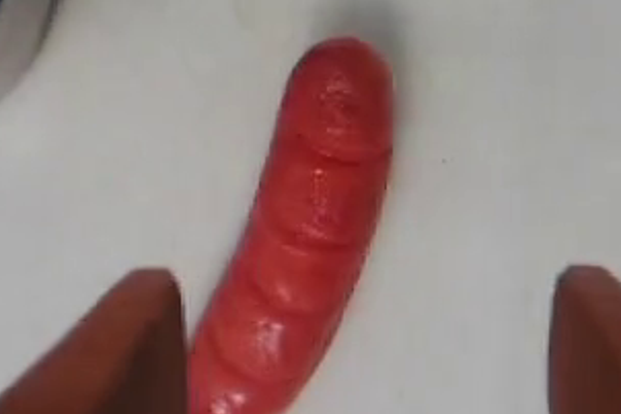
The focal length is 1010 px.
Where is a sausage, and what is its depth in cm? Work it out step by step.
Location: (270, 320)
Edge pixels: (244, 231), (357, 273)
Size in the image = √((357 - 244)² + (273 - 231)²) = 121 px
Real size ≈ 2.7 cm
Distance from the camera = focal length × real size / size in the image = 1010 × 2.7 / 121 = 22.5 cm
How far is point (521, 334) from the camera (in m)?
0.241
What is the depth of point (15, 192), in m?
0.246
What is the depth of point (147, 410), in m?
0.101
